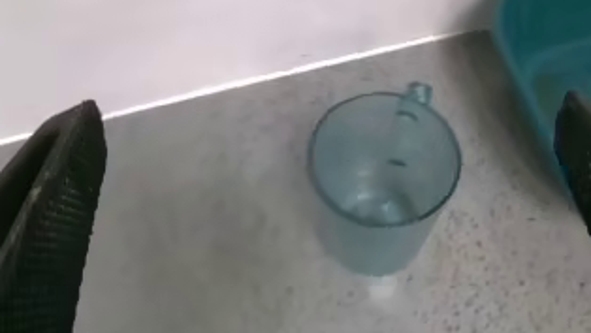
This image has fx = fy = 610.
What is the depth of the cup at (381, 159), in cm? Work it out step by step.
True size ~ 11.0 cm
Opposite edges: (366, 94), (406, 264)
Size in pixels = sqrt((406 - 366)**2 + (264 - 94)**2) = 175 px
Distance from the camera = focal length * true size / size in pixels = 610 * 11.0 / 175 = 38.3 cm
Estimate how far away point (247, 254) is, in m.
0.42
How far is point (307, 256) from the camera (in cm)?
42.1
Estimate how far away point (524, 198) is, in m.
0.43
